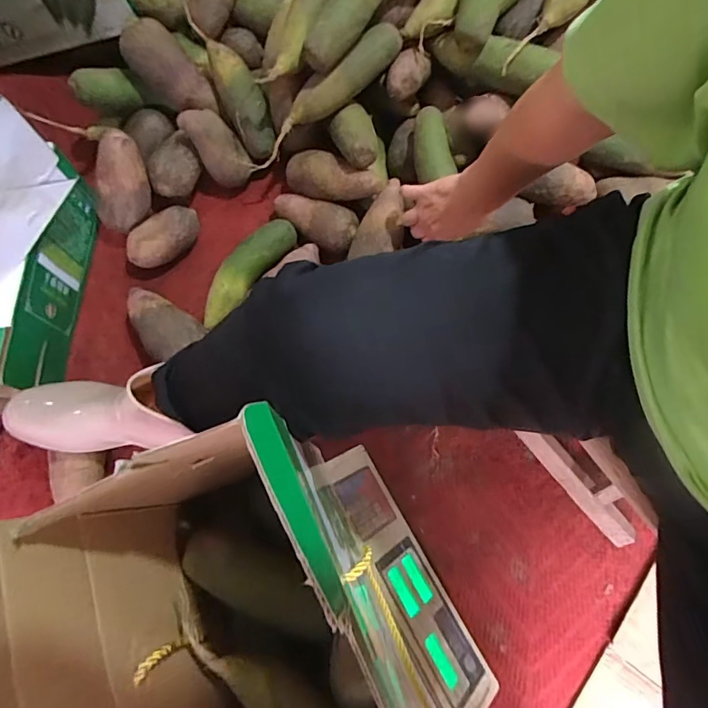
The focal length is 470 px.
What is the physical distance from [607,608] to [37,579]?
0.652 metres

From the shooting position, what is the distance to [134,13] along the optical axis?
71.7 centimetres

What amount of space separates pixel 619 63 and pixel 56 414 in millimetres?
635

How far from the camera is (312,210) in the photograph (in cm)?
69.9

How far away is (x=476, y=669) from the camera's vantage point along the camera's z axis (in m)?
0.565

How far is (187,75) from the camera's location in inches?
27.21

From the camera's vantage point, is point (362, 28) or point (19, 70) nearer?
point (362, 28)

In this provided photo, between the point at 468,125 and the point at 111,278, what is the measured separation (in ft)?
1.923

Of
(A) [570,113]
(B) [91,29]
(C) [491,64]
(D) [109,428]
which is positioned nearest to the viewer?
(A) [570,113]

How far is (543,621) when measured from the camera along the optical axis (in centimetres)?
60.4

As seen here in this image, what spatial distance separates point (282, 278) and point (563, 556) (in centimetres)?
56.0

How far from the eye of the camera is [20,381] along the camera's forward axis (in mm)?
578

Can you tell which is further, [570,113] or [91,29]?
[91,29]

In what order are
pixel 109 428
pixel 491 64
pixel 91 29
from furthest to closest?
1. pixel 91 29
2. pixel 491 64
3. pixel 109 428

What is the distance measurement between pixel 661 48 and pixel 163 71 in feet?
2.165

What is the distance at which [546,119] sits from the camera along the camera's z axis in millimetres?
371

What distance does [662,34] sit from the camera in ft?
0.831

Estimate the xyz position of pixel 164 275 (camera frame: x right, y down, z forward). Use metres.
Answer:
(-0.301, -0.124, 0.741)

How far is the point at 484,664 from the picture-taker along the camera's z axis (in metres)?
0.580

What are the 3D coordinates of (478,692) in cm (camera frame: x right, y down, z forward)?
(14.7, 39.9, 55.1)

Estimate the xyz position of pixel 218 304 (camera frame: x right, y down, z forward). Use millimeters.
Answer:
(-196, -72, 676)

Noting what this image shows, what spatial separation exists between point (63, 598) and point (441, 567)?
0.469 metres
